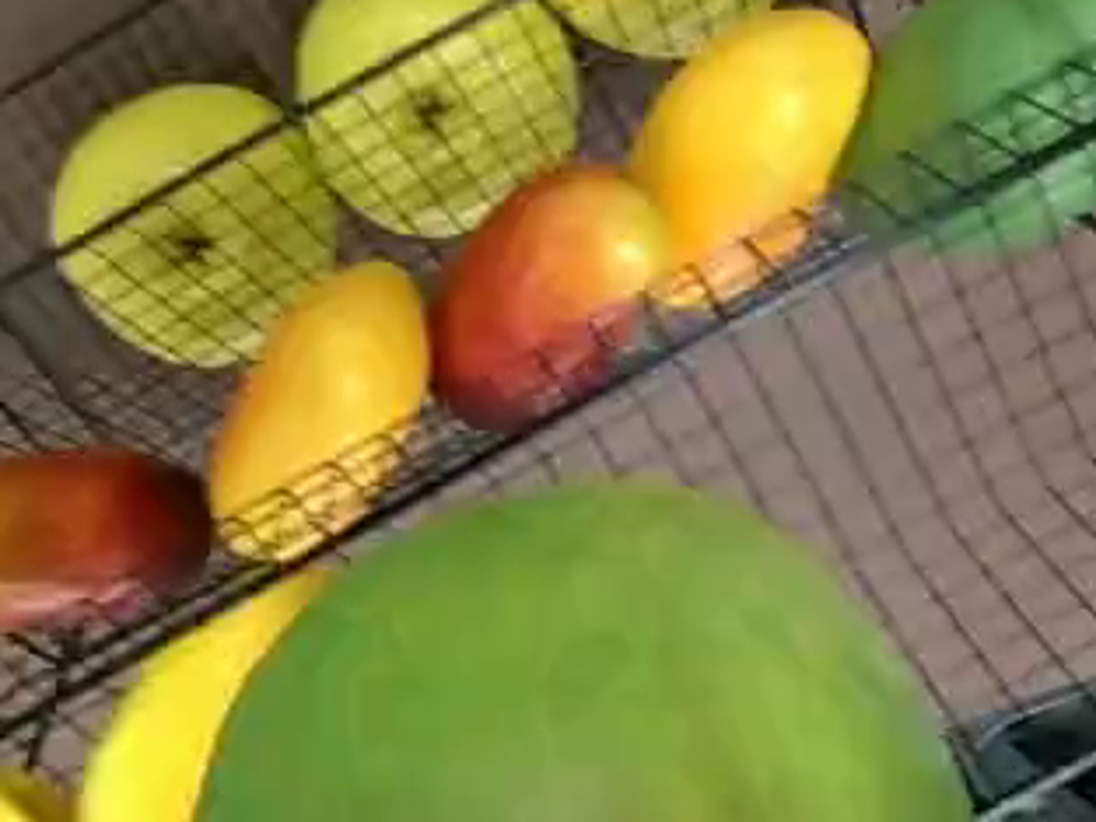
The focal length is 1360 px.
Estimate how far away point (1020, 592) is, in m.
0.80
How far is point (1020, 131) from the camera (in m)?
0.37
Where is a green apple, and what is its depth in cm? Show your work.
Location: (467, 117)
Edges: (322, 163), (540, 4)
Apparent span = √((540 - 322)² + (163 - 4)²) = 270 px
Real span ≈ 10.5 cm
Distance from the camera = focal length · real span / apparent span = 1360 · 10.5 / 270 = 52.9 cm
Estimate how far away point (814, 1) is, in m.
0.62
